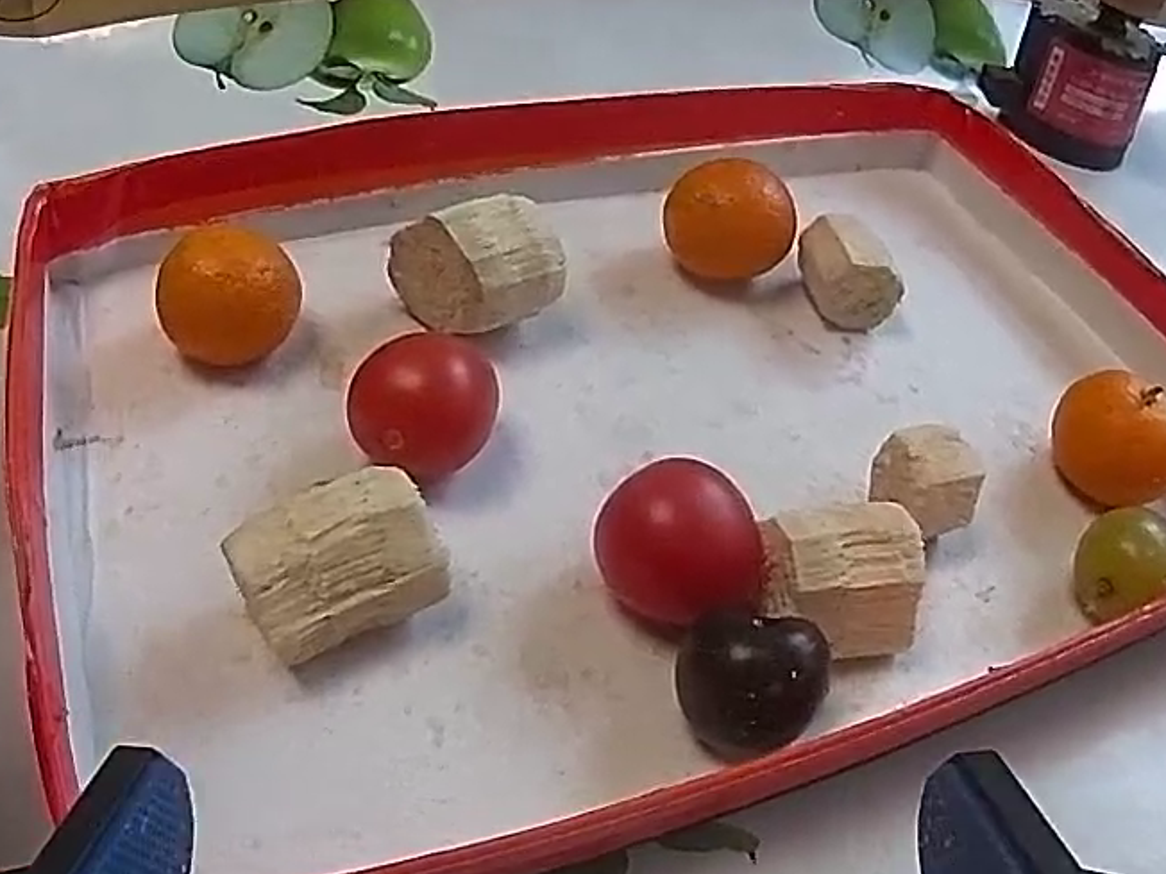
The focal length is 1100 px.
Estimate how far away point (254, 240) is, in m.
0.249
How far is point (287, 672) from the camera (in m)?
0.203
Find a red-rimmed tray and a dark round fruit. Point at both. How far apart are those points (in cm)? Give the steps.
Red-rimmed tray: at (496, 739), depth ≈ 19.8 cm
Dark round fruit: at (753, 674), depth ≈ 18.7 cm
Gap in the image plane ≈ 4.7 cm
Depth gap = 19.8 - 18.7 = 1.1 cm
Straight-line distance = √(gap in the image plane² + depth gap²) = √(4.7² + 1.1²) = 4.8 cm
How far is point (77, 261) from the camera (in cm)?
27.5
